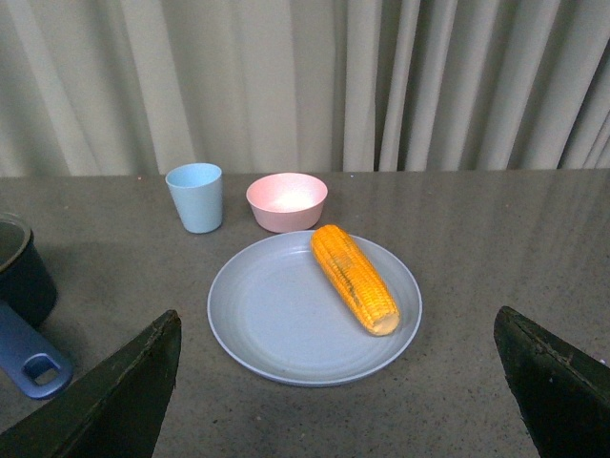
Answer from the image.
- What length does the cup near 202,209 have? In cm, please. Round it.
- ~10 cm
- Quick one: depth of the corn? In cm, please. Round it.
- ~42 cm
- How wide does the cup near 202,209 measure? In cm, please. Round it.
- ~7 cm
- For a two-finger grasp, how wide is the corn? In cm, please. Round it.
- ~5 cm
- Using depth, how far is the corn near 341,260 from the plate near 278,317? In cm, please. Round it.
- ~9 cm
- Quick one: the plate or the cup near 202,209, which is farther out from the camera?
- the cup
